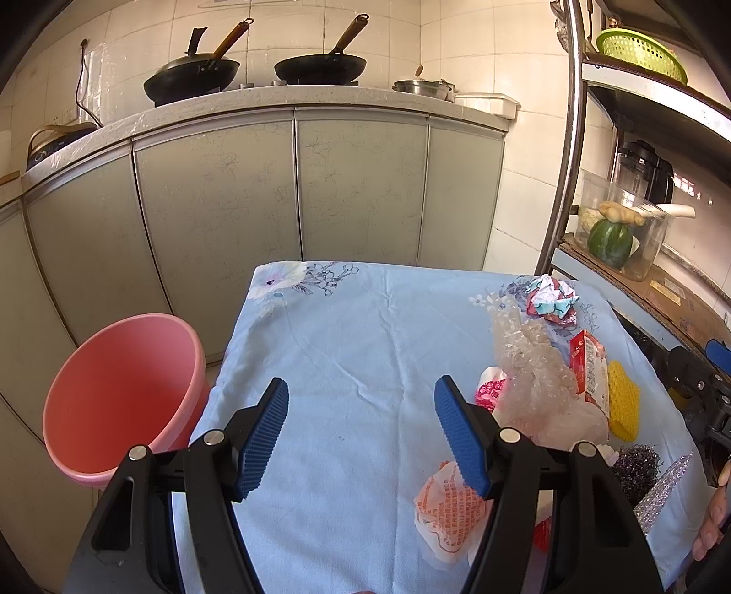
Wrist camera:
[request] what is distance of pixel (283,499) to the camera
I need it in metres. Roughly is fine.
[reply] 0.14m
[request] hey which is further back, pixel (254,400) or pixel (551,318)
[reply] pixel (551,318)
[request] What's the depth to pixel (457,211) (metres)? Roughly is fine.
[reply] 0.93m
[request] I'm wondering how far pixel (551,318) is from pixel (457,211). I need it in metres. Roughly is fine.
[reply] 0.73m
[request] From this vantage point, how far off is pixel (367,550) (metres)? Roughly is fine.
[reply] 0.11m
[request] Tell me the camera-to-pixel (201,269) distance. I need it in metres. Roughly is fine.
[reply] 0.64m
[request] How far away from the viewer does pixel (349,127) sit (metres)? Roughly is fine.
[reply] 0.63m
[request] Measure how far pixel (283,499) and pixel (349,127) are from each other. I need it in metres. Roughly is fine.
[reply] 0.74m
